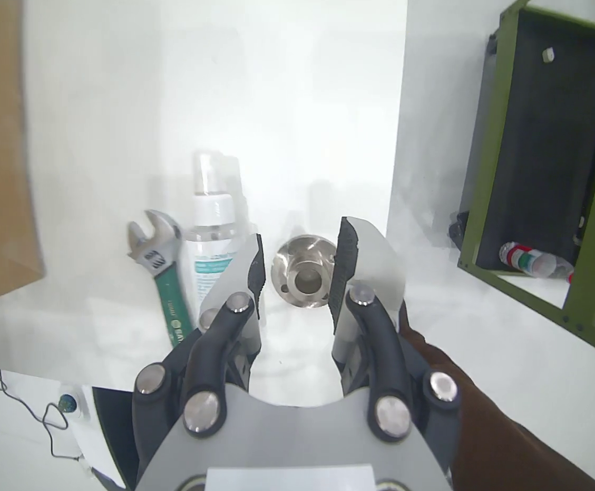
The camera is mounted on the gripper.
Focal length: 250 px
**Question:** distance camera the spot at pixel x=565, y=305
Give it in cm. Return JSON.
**Answer:** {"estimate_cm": 38.1}

**Question:** For this photo, is the spot at pixel x=478, y=54 or the spot at pixel x=62, y=473 closer to the camera? Return JSON.
**Answer:** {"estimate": "spot at pixel x=478, y=54"}

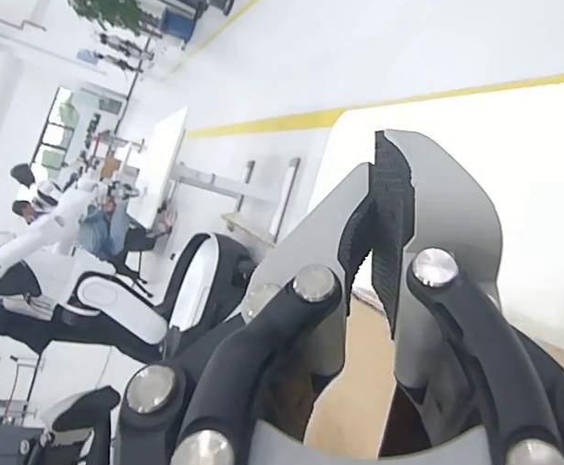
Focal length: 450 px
**Question:** distance camera the spot at pixel x=43, y=21
Give it in cm. Return JSON.
**Answer:** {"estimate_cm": 604.2}

**Question:** For this photo, is the spot at pixel x=325, y=434 or the spot at pixel x=428, y=313 closer to the camera? Return JSON.
**Answer:** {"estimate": "spot at pixel x=428, y=313"}

